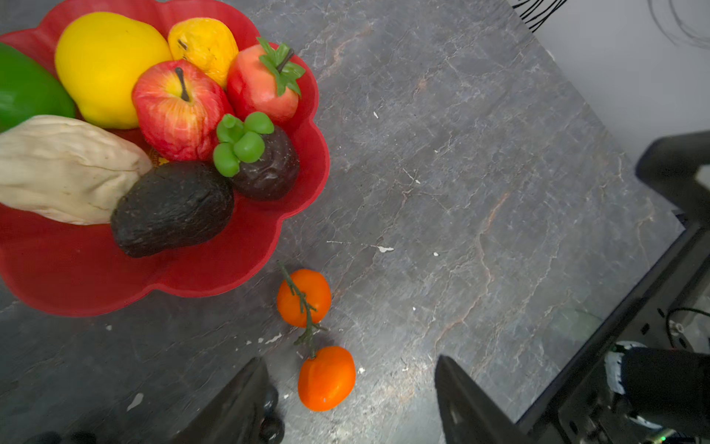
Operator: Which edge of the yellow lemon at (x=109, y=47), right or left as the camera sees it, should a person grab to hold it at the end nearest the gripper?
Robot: right
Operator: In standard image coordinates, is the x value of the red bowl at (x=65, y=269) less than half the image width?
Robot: yes
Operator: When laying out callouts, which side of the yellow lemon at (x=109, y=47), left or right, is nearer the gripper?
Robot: right
